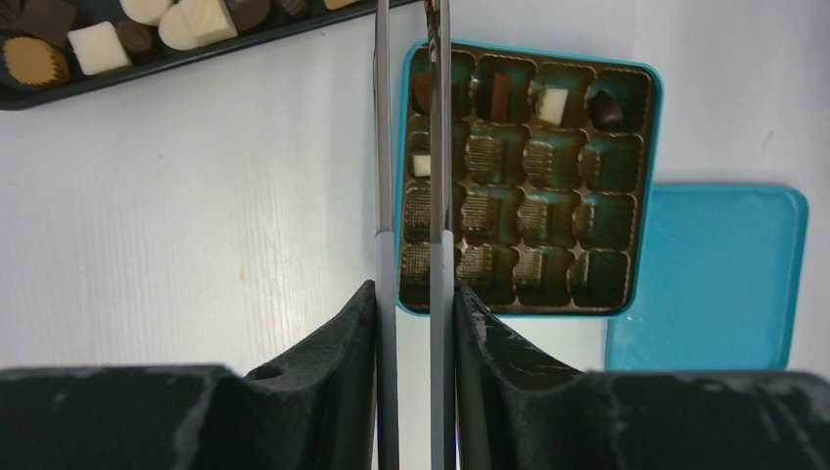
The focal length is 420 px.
**Question:** How far off are the gripper fingertips from the black tray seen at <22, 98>? Use mm.
**Answer:** 292 mm

**Question:** Need to know: does aligning with the chocolate seen at <606, 117> require a leftward move of the jaws?
**Answer:** No

**Question:** The teal square lid: left or right of the hand?
**Answer:** Right

**Question:** The teal square lid is how far from the camera? Use mm.
**Answer:** 385 mm

**Question:** What's the remaining forward stroke to the chocolate seen at <606, 117>? Use mm.
**Answer:** 183 mm

